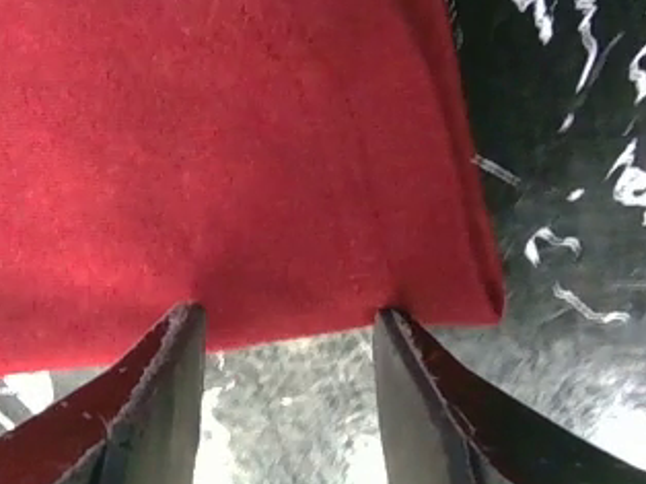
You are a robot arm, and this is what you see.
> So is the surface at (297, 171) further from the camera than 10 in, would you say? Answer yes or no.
no
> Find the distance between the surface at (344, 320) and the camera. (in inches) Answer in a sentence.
The surface at (344, 320) is at a depth of 5.9 in.
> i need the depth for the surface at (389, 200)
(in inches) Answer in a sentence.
The distance between the lens and the surface at (389, 200) is 5.3 in.
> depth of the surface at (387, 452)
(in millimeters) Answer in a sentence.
Measured from the camera, the surface at (387, 452) is 131 mm away.
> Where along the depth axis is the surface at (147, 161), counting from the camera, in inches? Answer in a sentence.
The distance from the camera to the surface at (147, 161) is 5.5 in.
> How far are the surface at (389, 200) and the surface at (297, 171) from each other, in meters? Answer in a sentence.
The estimated distance from the surface at (297, 171) to the surface at (389, 200) is 0.016 m.
